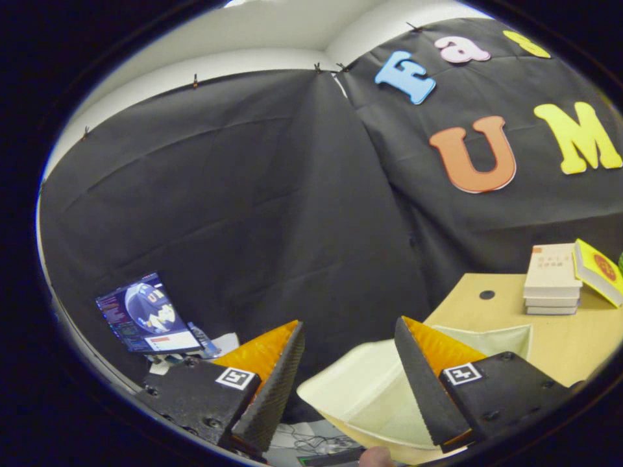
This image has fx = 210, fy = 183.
Estimate how far from the lens the point at (x=379, y=399) is. Give it in inches. Round it.
7
Estimate how far from the lens the point at (x=415, y=233) is. Give it in inches. Round it.
37
Estimate how far from the lens the point at (x=339, y=113) is. Give it in inches. Round it.
37
Estimate how far from the lens the point at (x=223, y=123) is. Give it in inches. Round it.
32
Estimate how far from the lens the point at (x=396, y=301) is. Give it in inches. Round it.
35
Estimate how far from the lens the point at (x=187, y=186) is. Give it in inches. Round it.
30
How far is it from the point at (x=339, y=113) over to the point at (x=396, y=301)? Give it in inches. Round it.
44
